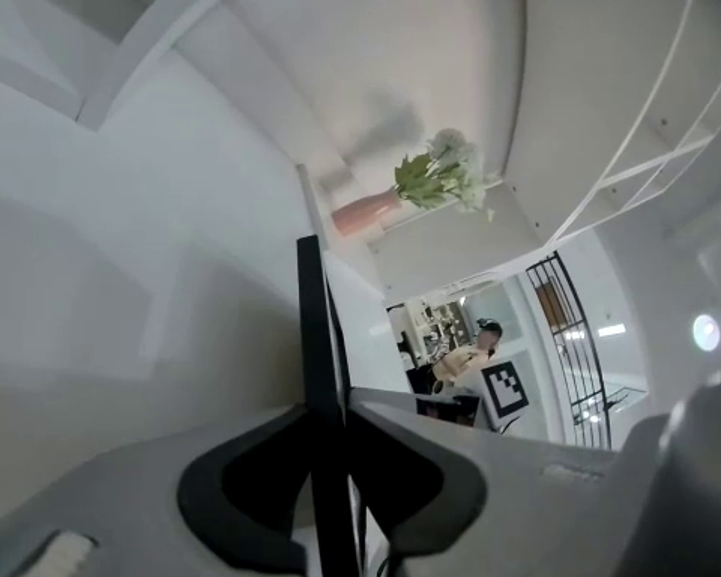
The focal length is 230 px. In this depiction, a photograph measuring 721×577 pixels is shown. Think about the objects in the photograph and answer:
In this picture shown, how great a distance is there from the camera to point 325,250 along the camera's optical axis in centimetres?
33.8

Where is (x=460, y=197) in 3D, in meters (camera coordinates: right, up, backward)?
(0.174, 0.156, -0.369)

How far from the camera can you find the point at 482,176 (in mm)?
342

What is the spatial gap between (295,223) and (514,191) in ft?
2.220

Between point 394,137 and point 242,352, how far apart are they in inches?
19.08

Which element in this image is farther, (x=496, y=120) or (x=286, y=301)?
(x=496, y=120)

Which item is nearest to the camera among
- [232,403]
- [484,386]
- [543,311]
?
[232,403]

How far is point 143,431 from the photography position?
2.29 inches

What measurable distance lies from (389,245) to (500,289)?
4473 mm

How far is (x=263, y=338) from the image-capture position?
155mm

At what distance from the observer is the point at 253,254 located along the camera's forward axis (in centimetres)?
18.1

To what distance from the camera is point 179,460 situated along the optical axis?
45 millimetres

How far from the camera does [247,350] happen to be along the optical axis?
0.135 meters

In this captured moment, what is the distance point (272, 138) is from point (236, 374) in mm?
374

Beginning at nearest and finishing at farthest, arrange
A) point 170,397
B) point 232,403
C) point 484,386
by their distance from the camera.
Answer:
point 170,397
point 232,403
point 484,386

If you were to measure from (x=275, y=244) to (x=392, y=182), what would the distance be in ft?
1.409

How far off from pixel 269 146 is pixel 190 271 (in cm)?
28.6

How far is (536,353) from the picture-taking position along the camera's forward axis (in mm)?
3569

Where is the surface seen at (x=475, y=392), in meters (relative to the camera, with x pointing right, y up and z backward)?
(0.113, -0.099, -0.199)

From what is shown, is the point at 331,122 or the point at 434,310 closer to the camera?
the point at 331,122

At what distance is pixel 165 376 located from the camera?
78 millimetres

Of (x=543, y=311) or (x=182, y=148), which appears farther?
(x=543, y=311)

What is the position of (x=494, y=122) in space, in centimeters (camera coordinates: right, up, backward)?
(32.4, 38.5, -43.5)
